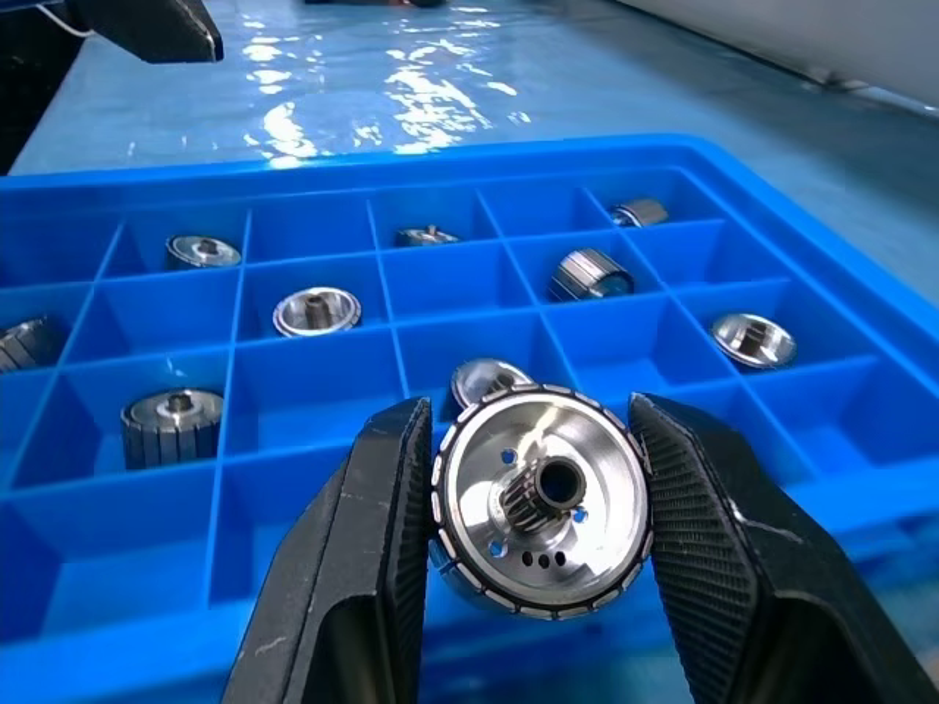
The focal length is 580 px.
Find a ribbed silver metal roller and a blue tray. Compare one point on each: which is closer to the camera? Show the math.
Ribbed silver metal roller: at (539, 495), depth ≈ 7.6 cm
Blue tray: at (132, 571), depth ≈ 16.1 cm
Compare the depths: 7.6 < 16.1
Closer to the camera: ribbed silver metal roller
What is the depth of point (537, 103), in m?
0.492
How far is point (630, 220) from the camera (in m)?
0.273
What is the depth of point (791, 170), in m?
0.396
